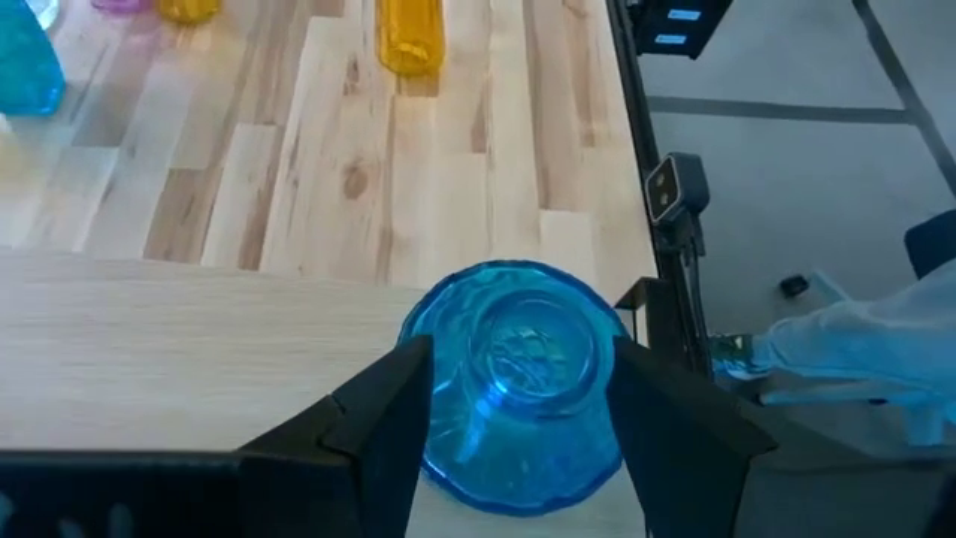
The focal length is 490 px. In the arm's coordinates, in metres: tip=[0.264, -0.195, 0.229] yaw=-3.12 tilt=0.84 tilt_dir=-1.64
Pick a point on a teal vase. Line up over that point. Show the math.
Teal vase: pixel (514, 380)
Where the gripper would land: (525, 358)
Offset right in the picture ≈ -0.002 m
Offset up in the picture ≈ -0.005 m
Picture right, in the arm's axes = (cos(yaw), sin(yaw)) = (cos(-3.12), sin(-3.12)) = (-1.000, -0.022)
Picture up, in the arm's axes = (-sin(yaw), cos(yaw)) = (0.022, -1.000)
Move = offset right * picture right + offset up * picture up = -0.002 * (-1.000, -0.022) + (-0.005) * (0.022, -1.000) = (0.002, 0.005) m
Goal = tip + move = (0.264, -0.195) + (0.002, 0.005) = (0.266, -0.190) m
Distance to move = sqrt(0.002^2 + 0.005^2) = 0.005 m
Lined up already (within 0.02 m)? 0.005 < 0.02, so yes
